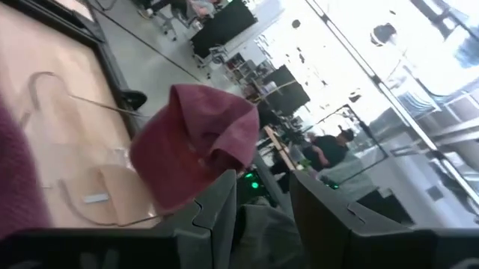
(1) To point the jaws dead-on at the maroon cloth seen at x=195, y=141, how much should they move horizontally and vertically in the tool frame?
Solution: left by 9.0 centimeters, down by 10.3 centimeters
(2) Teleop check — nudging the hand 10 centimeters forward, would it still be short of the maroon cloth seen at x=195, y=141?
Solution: yes
